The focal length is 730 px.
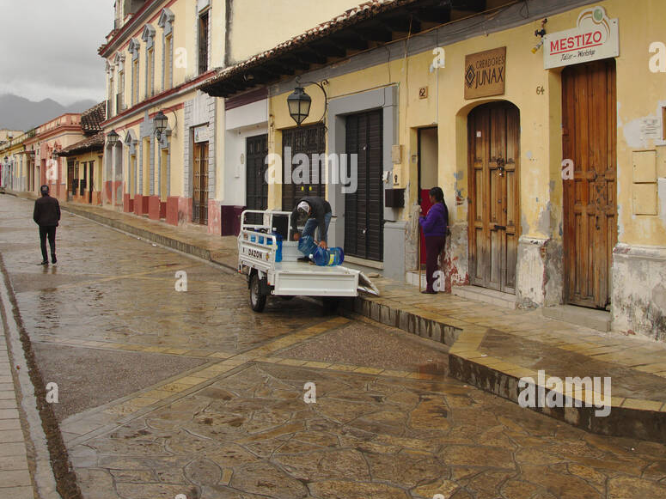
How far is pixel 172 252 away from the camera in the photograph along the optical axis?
17.3m

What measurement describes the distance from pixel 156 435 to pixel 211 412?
581mm

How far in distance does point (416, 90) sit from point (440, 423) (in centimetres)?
646

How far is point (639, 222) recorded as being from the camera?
279 inches

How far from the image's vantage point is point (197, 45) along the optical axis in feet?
69.5

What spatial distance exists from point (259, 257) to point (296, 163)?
18.4 feet

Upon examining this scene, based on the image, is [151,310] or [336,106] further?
[336,106]

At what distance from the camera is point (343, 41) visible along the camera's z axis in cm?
1181

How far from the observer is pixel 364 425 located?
16.7ft

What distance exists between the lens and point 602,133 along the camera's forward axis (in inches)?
308

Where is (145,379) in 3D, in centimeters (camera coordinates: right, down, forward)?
(-159, 109, 621)

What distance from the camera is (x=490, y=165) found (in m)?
9.43

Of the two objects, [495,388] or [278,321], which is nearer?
[495,388]

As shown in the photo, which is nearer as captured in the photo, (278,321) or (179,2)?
(278,321)

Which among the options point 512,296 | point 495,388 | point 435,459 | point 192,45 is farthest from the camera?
point 192,45

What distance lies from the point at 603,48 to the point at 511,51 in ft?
4.76

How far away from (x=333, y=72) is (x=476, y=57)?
163 inches

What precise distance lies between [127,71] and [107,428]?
93.1 feet

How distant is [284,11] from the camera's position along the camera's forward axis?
60.3ft

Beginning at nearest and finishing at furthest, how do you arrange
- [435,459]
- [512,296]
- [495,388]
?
1. [435,459]
2. [495,388]
3. [512,296]

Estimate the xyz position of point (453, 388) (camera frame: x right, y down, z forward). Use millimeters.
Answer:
(986, 1140, 6130)

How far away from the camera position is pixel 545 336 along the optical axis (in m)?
7.25

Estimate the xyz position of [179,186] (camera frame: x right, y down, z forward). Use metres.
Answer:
(-4.89, -2.00, 23.05)
